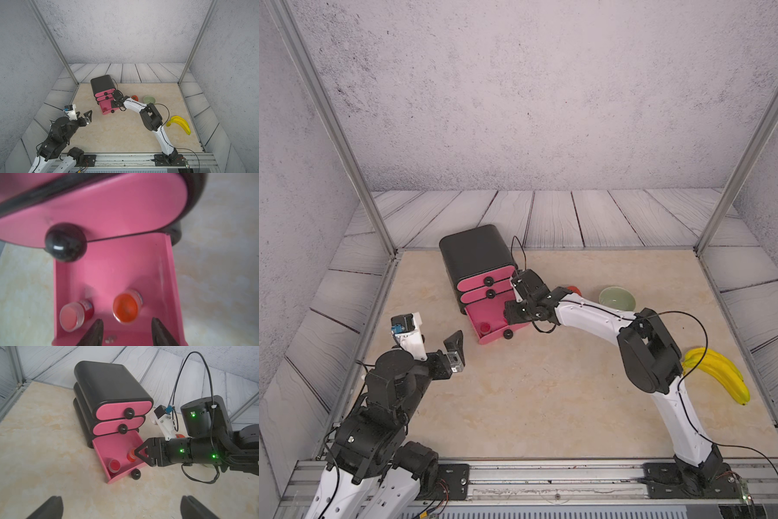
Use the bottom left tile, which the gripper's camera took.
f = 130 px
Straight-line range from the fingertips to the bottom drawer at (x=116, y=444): 33.7 centimeters.
